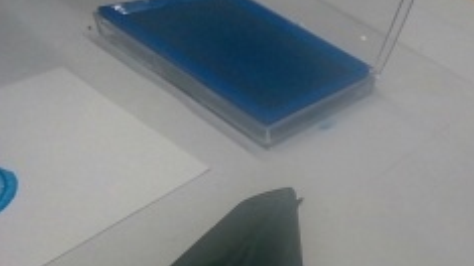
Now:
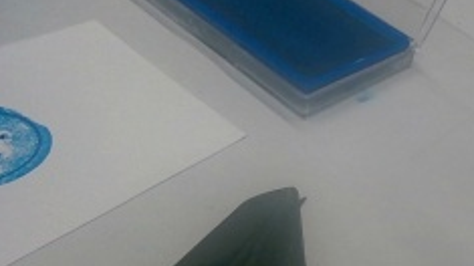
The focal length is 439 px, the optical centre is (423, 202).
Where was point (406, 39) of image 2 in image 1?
[365, 67]
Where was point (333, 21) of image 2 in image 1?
[295, 54]
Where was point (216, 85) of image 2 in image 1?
[181, 122]
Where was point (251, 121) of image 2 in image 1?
[214, 155]
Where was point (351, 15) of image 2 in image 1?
[313, 47]
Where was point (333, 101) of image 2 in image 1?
[296, 131]
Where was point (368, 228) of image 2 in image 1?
[328, 250]
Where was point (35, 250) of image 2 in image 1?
out of view
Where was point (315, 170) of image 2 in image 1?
hidden
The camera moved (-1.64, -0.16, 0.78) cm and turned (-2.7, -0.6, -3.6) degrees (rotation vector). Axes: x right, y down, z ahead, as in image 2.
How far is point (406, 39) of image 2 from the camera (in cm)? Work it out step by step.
Same point in image 1: (365, 67)
Lens distortion: small
Corrected for the turn = (365, 67) rotated by (2.7, 0.6, 3.6) degrees = (378, 41)
Shift in x = 378 − 406 = -28 px
Pixels from centre = 378 − 423 = -45 px
Depth = (focal length × move right − pixels from centre × move ahead) ÷ shift = (439 × (-1.64) − (-45) × 0.78) ÷ (-28) = (-719.96 − (-35.1)) ÷ (-28) = -684.86 ÷ (-28) = 24.5 cm
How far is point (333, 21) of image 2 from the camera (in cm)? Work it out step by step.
Same point in image 1: (295, 54)
Lens distortion: small
Corrected for the turn = (295, 54) rotated by (2.7, 0.6, 3.6) degrees = (308, 23)
Shift in x = 308 − 333 = -25 px
Pixels from centre = 308 − 423 = -115 px
Depth = (focal length × move right − pixels from centre × move ahead) ÷ shift = (439 × (-1.64) − (-115) × 0.78) ÷ (-25) = (-719.96 − (-89.7)) ÷ (-25) = -630.26 ÷ (-25) = 25.2 cm
